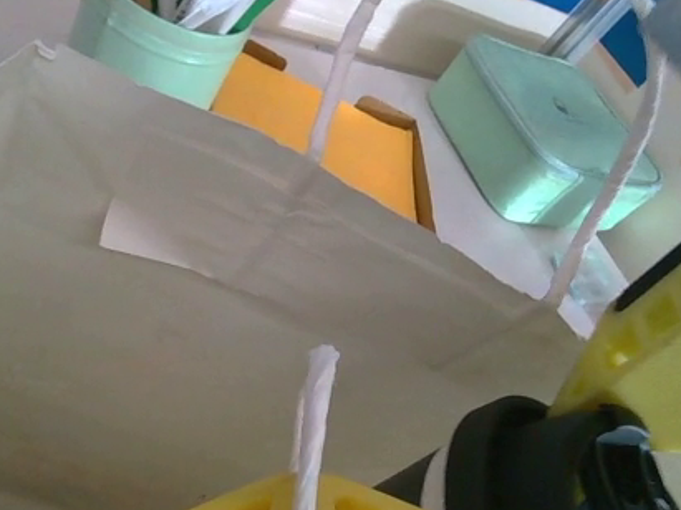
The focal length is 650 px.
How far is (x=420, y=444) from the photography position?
0.230 m

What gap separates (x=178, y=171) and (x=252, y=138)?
0.022 m

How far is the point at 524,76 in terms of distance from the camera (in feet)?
2.668

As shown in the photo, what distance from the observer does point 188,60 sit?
385 millimetres

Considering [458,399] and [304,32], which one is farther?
[304,32]

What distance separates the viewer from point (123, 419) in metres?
0.248

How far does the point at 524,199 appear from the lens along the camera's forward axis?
0.739 m

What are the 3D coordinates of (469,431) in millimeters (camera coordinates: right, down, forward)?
(29, 39, 146)

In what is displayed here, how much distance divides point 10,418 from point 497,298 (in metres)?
0.201

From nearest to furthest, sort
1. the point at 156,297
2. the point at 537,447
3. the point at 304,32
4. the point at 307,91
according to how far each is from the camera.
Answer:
the point at 537,447 < the point at 156,297 < the point at 307,91 < the point at 304,32

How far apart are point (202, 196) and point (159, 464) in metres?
0.153

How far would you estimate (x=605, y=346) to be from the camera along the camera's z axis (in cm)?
16.4

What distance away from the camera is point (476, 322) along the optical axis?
19.0 centimetres

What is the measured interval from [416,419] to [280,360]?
0.051 m

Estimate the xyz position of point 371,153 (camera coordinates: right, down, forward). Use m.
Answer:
(0.028, -0.094, 0.611)

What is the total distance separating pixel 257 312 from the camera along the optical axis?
19.9 cm

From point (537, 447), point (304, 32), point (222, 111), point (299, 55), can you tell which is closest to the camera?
point (537, 447)

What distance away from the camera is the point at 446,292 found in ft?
0.605

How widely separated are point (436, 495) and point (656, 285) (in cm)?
7.3

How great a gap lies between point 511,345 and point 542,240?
0.609 meters

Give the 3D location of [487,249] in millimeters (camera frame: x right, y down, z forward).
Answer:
(154, -6, 701)

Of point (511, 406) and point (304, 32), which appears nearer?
point (511, 406)
